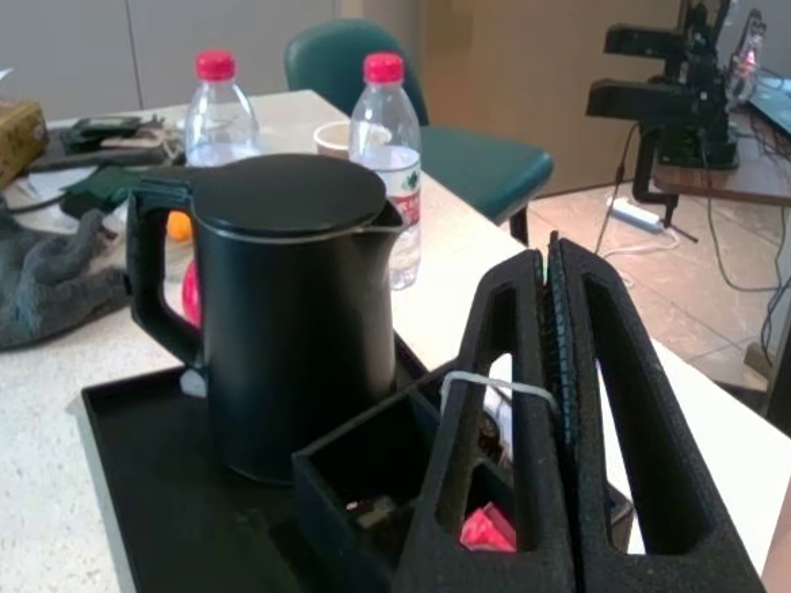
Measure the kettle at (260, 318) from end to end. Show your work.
True span ≈ 21.4 cm
Opposite edges: (254, 479), (268, 155)
Span in pixels = √((268 - 254)² + (479 - 155)²) = 324 px
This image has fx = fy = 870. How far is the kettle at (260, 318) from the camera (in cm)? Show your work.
Distance = focal length · true span / span in pixels = 870 · 21.4 / 324 = 57.5 cm
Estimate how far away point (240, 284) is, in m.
0.521
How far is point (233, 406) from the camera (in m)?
0.561
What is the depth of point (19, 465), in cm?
58.9
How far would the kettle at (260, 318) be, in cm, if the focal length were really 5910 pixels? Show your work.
Distance = focal length · true span / span in pixels = 5910 · 21.4 / 324 = 390.4 cm
